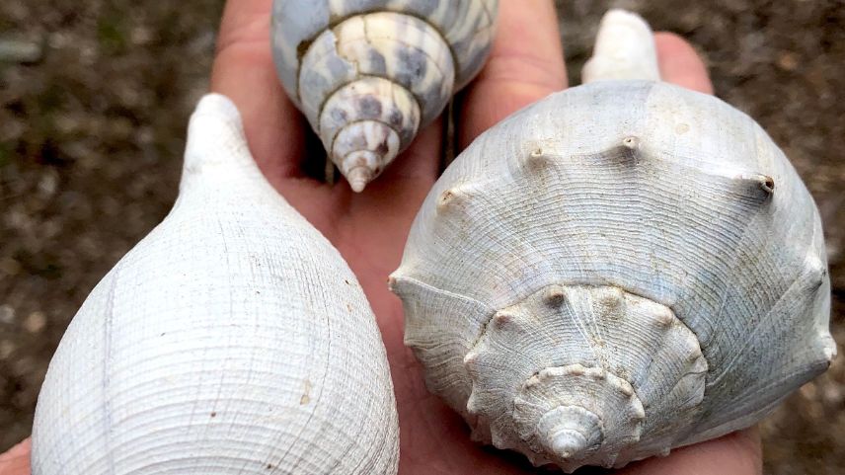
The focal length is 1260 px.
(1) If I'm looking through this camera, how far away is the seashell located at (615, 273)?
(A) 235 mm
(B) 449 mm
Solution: (A)
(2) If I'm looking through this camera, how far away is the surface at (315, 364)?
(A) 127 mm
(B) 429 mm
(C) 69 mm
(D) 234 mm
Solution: (D)
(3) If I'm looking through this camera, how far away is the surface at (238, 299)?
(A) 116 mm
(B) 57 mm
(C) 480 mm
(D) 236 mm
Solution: (D)
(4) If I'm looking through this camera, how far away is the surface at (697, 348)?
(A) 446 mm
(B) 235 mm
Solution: (B)
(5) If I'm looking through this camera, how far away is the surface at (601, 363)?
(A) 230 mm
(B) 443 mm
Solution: (A)
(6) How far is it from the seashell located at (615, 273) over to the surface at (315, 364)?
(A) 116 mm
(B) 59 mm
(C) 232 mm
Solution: (B)
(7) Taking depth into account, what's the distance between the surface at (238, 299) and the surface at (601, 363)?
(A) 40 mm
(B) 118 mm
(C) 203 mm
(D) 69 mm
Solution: (D)
